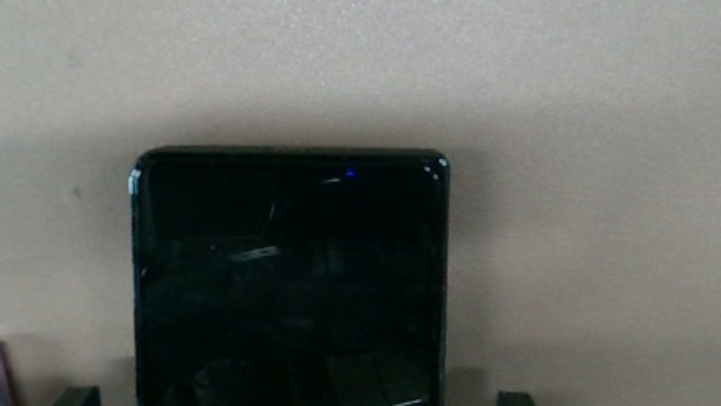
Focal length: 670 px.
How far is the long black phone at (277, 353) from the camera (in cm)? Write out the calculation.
Physical size ~ 7.0 cm
Edge pixels: (135, 353), (445, 353)
Size in pixels = 445 - 135 = 310 px
Depth = focal length * physical size / size in pixels = 670 * 7.0 / 310 = 15.1 cm
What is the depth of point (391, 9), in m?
0.152
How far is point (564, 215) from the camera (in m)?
0.158
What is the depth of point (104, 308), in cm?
16.2
